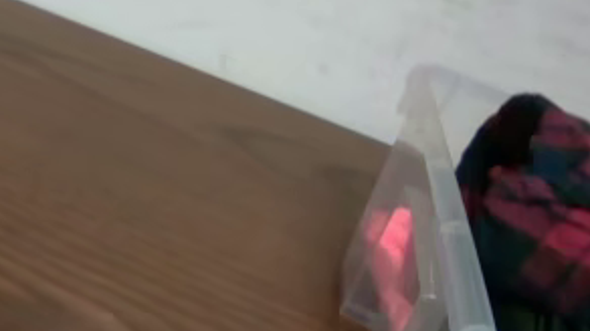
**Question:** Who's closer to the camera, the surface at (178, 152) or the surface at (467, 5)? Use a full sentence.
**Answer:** When the surface at (178, 152) and the surface at (467, 5) are compared by distance to the camera, the closer is the surface at (178, 152).

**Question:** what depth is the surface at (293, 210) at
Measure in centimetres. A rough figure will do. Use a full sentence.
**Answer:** The distance between the lens and the surface at (293, 210) is 49 cm.

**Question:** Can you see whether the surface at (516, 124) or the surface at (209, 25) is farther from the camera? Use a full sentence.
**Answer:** For the surface at (516, 124) versus the surface at (209, 25), the deeper object is the surface at (209, 25).

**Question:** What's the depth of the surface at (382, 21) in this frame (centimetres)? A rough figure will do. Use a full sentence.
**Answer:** Measured from the camera, the surface at (382, 21) is 61 cm away.

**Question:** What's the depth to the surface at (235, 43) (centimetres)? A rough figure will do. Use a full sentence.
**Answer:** The depth of the surface at (235, 43) is 62 cm.

